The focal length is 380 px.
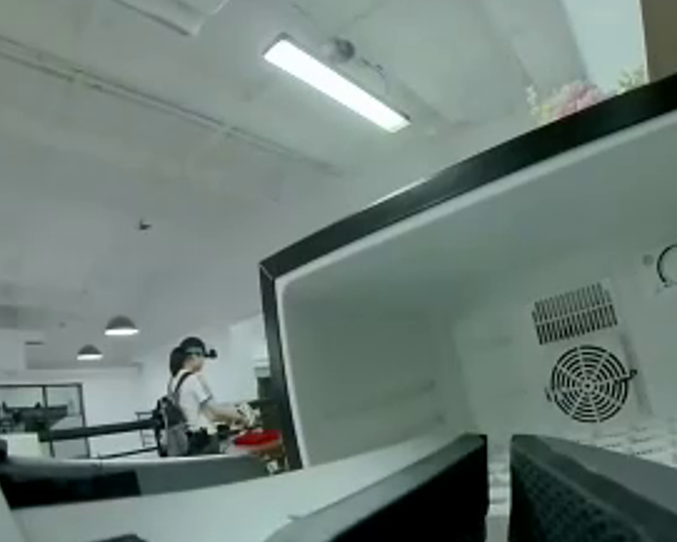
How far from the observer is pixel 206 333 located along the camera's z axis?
4.724 meters

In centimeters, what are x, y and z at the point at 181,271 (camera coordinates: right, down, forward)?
(-201.9, 0.7, 513.8)

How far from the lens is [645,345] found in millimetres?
269

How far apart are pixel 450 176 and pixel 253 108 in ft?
10.214

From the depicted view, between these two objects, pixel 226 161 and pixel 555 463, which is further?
pixel 226 161

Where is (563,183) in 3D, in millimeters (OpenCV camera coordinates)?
(120, -50, 178)

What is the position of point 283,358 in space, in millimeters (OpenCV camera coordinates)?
(-47, 72, 331)

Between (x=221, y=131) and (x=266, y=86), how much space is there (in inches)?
29.04

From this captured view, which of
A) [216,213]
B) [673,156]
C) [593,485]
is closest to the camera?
[593,485]

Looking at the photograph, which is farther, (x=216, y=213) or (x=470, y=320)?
(x=216, y=213)

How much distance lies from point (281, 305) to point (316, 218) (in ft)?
12.968

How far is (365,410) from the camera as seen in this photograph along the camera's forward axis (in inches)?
14.20

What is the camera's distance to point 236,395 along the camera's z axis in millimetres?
4339

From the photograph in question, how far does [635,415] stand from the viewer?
269 millimetres

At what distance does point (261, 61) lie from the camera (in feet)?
8.012

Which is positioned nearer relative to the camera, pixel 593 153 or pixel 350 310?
pixel 593 153

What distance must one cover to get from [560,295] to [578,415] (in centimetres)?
12.8

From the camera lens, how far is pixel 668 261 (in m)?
0.258

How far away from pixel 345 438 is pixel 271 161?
3.686 m

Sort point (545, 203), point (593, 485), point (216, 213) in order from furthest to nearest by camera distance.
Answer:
point (216, 213) → point (545, 203) → point (593, 485)

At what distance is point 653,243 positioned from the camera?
0.269 meters

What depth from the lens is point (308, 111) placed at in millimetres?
2989

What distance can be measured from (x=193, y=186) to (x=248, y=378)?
6.769ft
